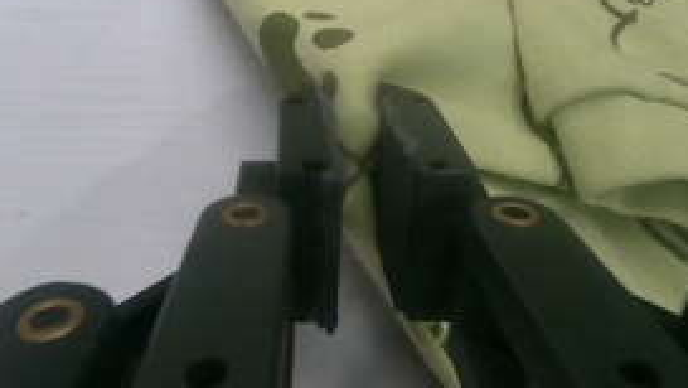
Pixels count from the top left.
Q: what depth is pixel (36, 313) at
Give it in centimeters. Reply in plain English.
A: Pixel (36, 313) has a depth from the camera of 6.2 centimeters.
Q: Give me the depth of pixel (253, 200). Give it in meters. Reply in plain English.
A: In camera coordinates, pixel (253, 200) has a depth of 0.081 meters.
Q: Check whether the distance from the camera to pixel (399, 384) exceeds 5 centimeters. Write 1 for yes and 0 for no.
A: 1
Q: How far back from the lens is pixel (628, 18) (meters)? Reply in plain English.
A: Pixel (628, 18) appears at a camera distance of 0.144 meters.
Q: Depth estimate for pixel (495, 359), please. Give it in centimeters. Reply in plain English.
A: From the viewpoint of this photo, pixel (495, 359) is 7.8 centimeters away.
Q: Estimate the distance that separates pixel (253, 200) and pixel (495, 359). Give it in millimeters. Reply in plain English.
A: Pixel (253, 200) and pixel (495, 359) sit about 41 millimeters from each other.
